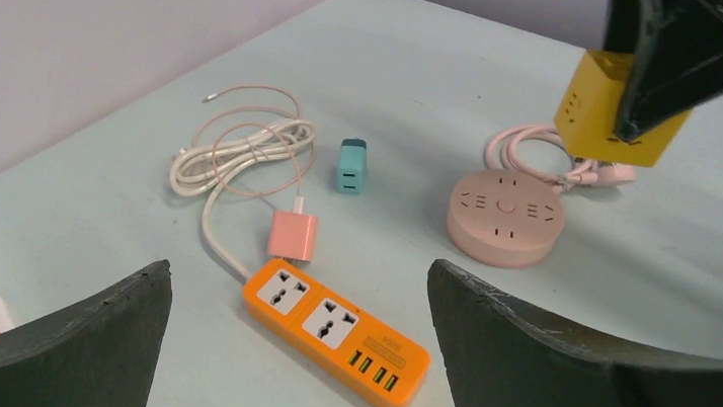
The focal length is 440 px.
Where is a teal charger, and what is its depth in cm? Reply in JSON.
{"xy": [351, 166], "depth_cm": 44.6}
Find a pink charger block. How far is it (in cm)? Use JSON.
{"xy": [292, 234], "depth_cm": 40.1}
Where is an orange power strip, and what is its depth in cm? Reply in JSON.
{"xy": [336, 332], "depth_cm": 33.7}
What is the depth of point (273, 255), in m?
0.404
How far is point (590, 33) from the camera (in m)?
0.624
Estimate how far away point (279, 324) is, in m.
0.349
